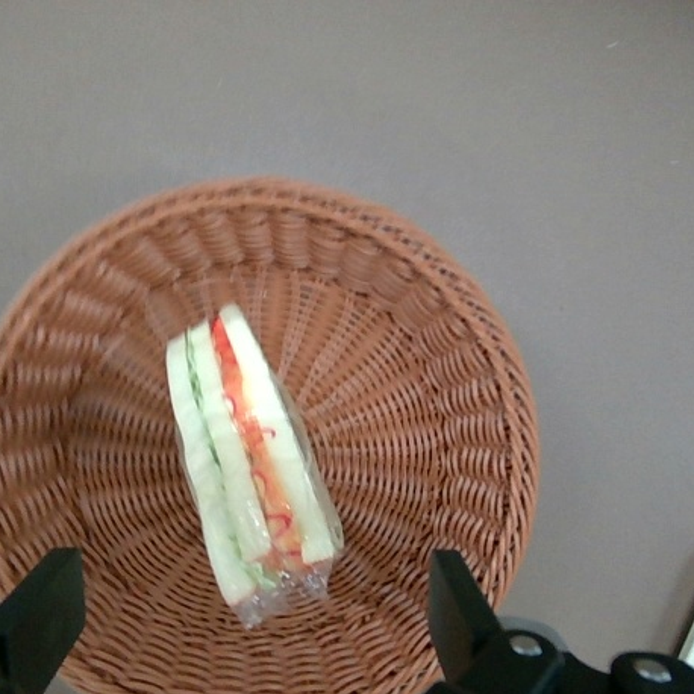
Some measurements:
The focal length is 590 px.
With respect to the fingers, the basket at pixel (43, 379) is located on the left.
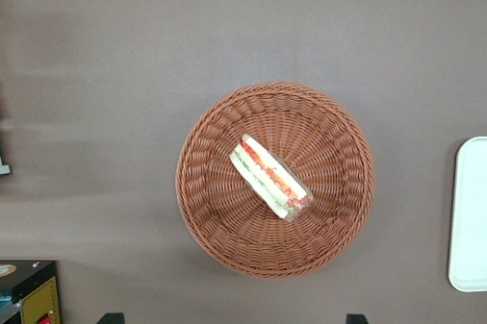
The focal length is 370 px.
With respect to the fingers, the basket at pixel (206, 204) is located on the left.
